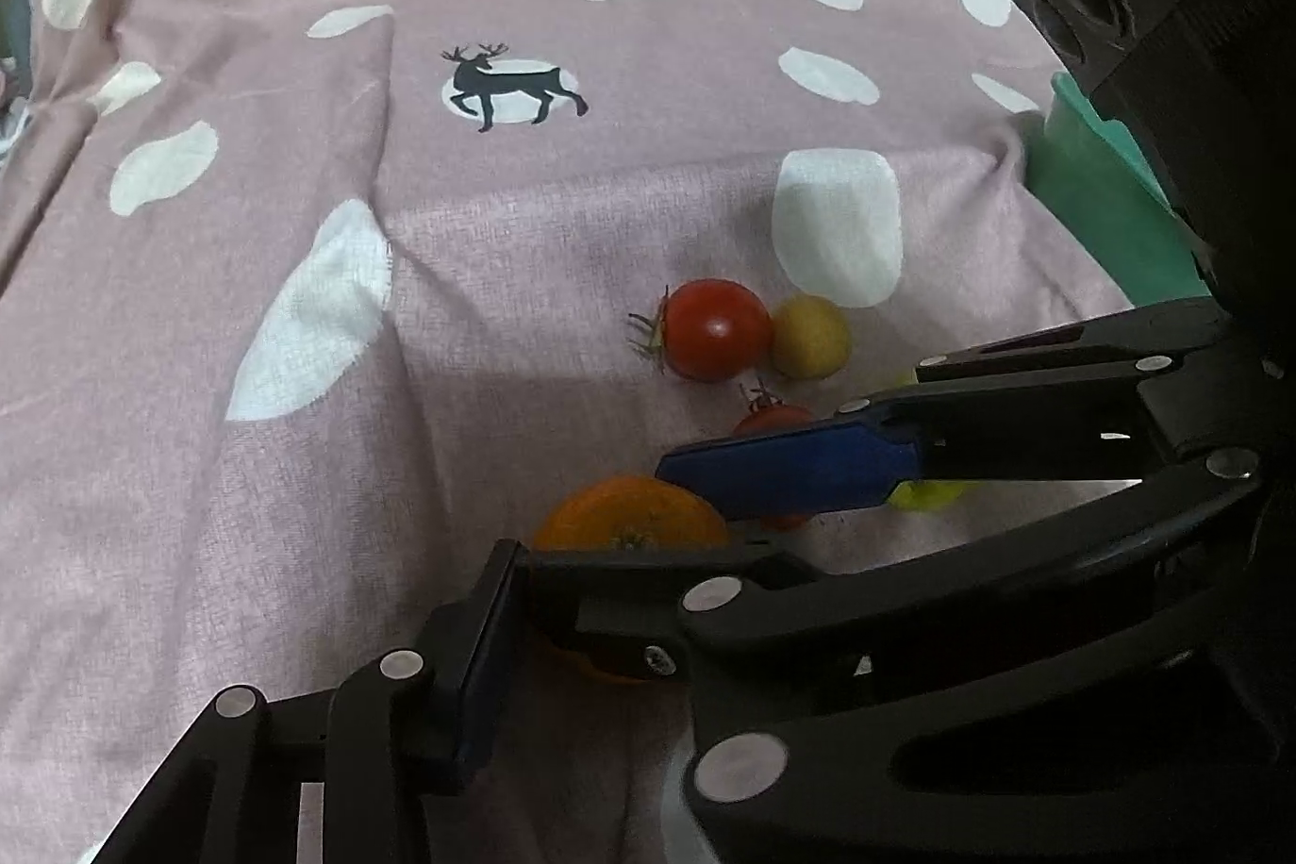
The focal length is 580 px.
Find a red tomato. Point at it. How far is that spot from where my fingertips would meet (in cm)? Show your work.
Where the fingertips would meet: pixel (633, 555), depth: about 13.1 cm
Red tomato: pixel (715, 324), depth: about 15.6 cm
Ahead = object depth - fingertip depth = 15.6 - 13.1 = 2.5 cm
Right of the fingertips: about 2.2 cm
Down from the fingertips: about -5.6 cm
Distance = sqrt(ahead^2 + right^2 + down^2) = sqrt(2.5^2 + 2.2^2 + (-5.6)^2) = 6.5 cm
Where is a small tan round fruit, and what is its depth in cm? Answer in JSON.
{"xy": [809, 345], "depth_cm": 16.1}
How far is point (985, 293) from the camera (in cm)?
20.6
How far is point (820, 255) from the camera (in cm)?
20.0
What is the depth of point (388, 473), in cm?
11.4
